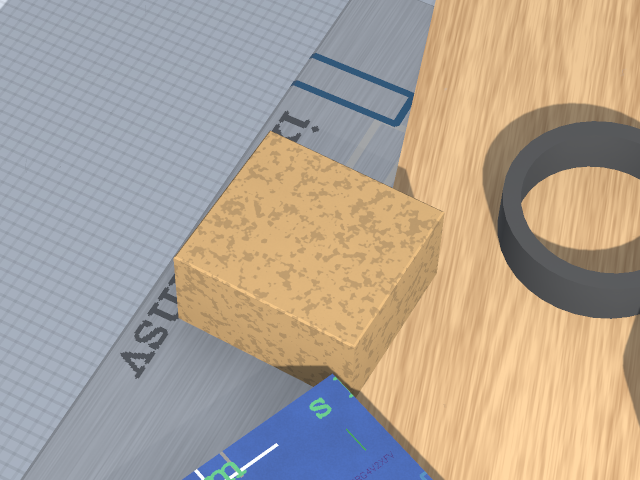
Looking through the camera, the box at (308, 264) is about 76 centimeters away.
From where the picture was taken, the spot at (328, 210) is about 78 centimeters away.
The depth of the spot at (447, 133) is 86 centimeters.
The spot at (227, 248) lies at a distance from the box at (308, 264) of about 3 centimeters.
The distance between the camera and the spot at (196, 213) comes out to 164 centimeters.
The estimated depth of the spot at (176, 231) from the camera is 162 centimeters.
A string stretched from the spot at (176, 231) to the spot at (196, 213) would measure 3 centimeters.
